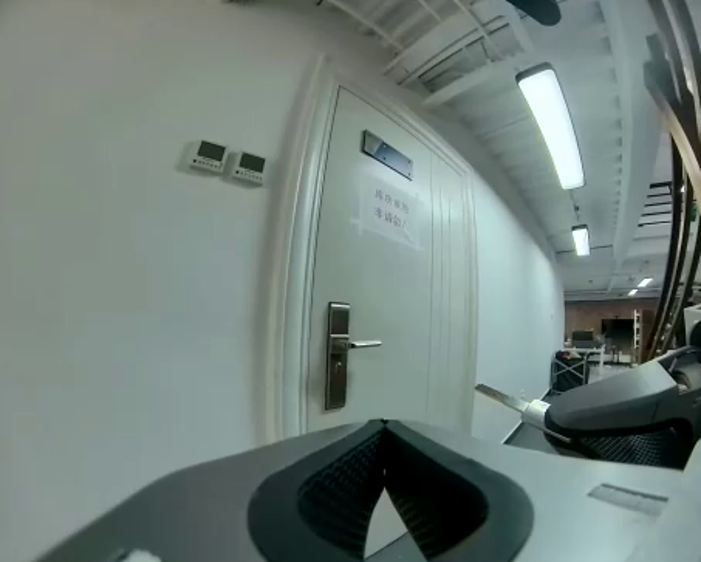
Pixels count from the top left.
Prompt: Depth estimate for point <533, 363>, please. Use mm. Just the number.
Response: 1922

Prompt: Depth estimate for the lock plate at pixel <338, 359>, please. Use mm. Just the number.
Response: 681

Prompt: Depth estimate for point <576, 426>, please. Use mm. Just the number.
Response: 78

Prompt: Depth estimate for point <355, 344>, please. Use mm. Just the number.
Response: 674

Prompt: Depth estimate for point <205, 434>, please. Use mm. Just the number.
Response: 452

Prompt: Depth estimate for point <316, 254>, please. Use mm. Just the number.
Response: 694

